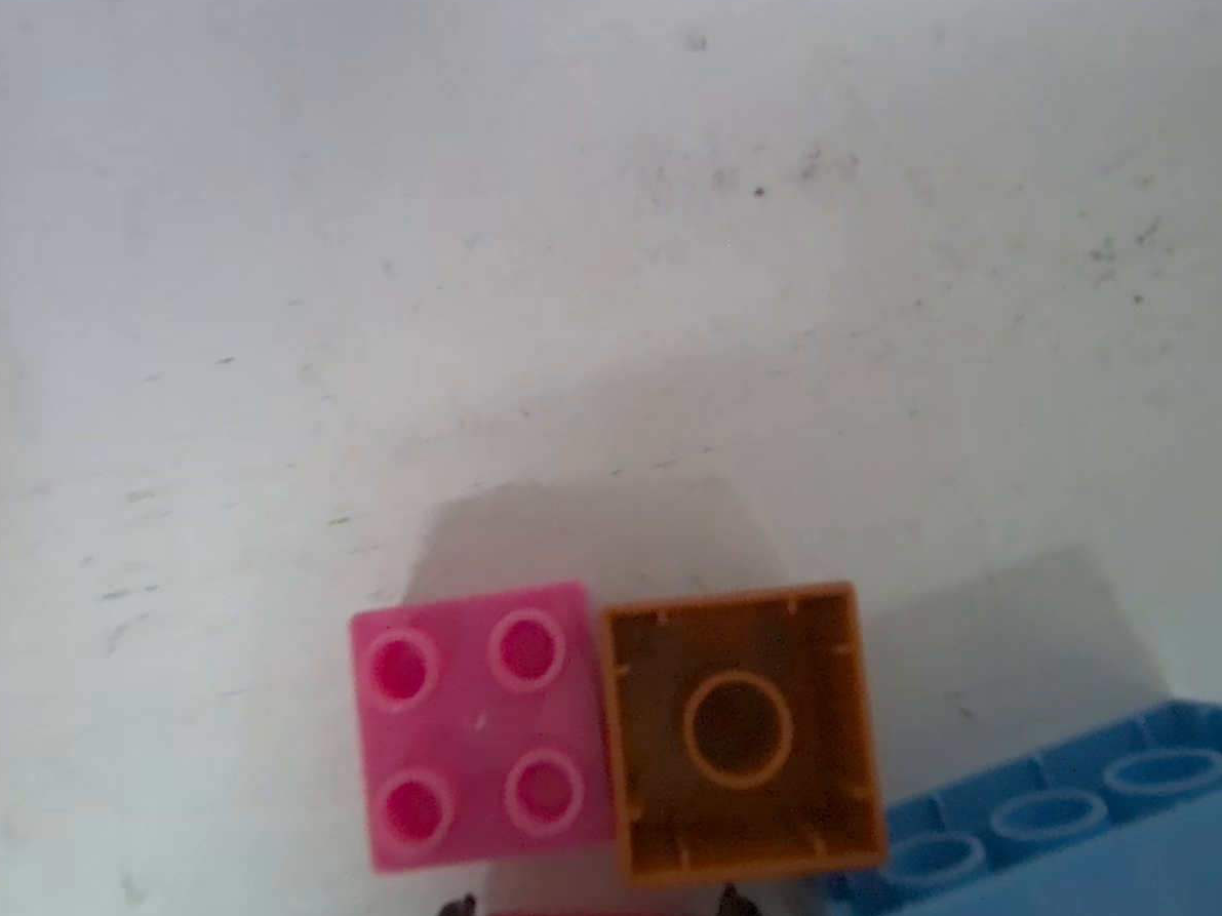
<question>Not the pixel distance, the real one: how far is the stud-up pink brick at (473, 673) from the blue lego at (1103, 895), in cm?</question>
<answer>7.6</answer>
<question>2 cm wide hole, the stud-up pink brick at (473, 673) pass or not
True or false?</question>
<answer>False</answer>
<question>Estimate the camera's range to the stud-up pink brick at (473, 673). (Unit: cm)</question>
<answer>9.1</answer>
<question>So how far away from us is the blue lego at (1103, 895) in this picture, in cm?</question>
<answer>7.5</answer>
